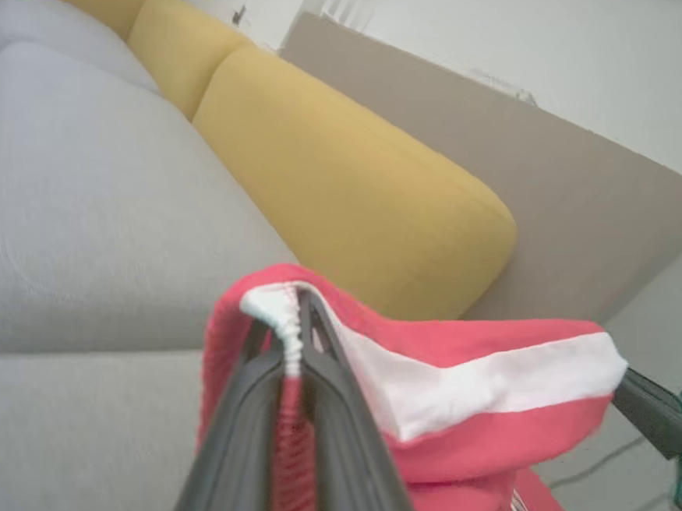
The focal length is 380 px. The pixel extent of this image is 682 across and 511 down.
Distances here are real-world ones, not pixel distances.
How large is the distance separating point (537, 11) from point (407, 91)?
1.434 feet

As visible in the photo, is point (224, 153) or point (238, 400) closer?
point (238, 400)

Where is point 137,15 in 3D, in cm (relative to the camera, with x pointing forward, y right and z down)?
(206.5, -115.4, -137.5)

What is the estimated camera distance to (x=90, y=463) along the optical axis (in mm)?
225

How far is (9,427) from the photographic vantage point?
0.214 metres

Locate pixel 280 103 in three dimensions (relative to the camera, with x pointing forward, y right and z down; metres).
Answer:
(1.081, -0.173, -0.428)

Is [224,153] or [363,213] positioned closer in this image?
[363,213]

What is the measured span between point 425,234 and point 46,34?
1.342 meters

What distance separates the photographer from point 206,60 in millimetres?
1406

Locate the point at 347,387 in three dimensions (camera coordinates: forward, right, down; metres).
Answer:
(0.074, 0.001, 0.026)

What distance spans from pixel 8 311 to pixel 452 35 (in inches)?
58.56

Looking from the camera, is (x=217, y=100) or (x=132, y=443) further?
(x=217, y=100)

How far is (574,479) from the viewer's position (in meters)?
0.953

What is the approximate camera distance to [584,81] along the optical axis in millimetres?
1099

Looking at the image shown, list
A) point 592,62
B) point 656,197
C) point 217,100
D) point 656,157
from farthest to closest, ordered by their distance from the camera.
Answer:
point 217,100 → point 592,62 → point 656,157 → point 656,197

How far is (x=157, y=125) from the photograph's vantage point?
0.951 m

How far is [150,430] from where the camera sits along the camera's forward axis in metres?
0.273

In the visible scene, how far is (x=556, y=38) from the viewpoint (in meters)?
1.160

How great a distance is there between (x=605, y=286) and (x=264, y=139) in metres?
0.883

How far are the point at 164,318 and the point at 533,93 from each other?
1.180 m

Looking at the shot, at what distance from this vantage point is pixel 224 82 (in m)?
1.315

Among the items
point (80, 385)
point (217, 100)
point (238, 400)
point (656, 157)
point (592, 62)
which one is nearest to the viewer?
point (238, 400)

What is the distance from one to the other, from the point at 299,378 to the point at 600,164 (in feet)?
3.215
